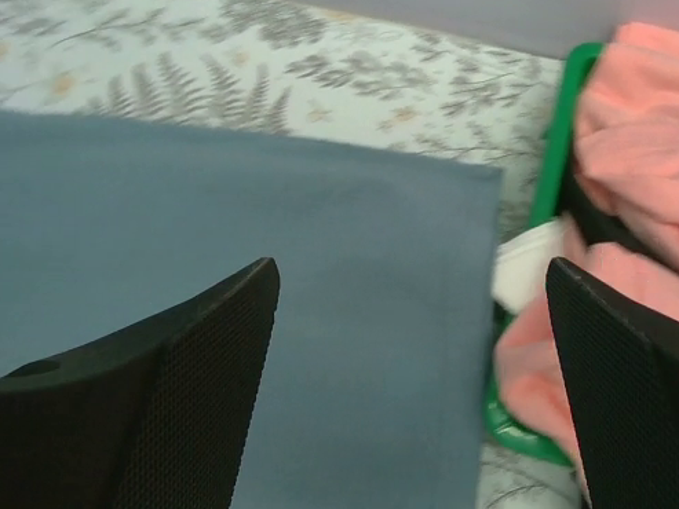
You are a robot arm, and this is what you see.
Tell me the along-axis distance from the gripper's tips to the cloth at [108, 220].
Close to 5.2 in.
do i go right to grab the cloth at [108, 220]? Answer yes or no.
No
